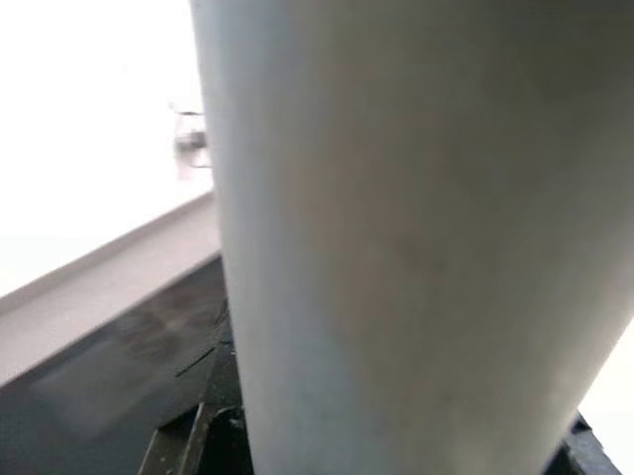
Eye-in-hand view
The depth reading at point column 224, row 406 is 61 mm.
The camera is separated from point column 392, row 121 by 36 mm.
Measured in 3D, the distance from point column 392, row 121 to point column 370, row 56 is 6 mm.
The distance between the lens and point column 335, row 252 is 43 mm.
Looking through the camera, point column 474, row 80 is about 34 mm away.
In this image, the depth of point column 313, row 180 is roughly 41 mm.
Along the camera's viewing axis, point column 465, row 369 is 47 mm out.
